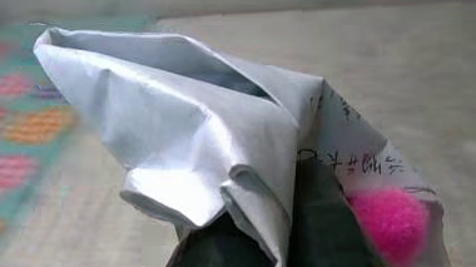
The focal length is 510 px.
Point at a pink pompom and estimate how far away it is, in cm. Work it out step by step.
Location: (392, 216)
Endpoints: (374, 191), (419, 252)
Apparent size = √((419 − 374)² + (252 − 191)²) = 76 px
Physical size ≈ 1.6 cm
Distance = focal length × physical size ÷ apparent size = 510 × 1.6 ÷ 76 = 10.7 cm
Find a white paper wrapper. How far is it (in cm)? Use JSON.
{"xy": [209, 128], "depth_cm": 7.2}
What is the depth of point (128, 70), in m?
0.083
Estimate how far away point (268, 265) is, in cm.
6.4
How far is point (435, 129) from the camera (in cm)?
77.1
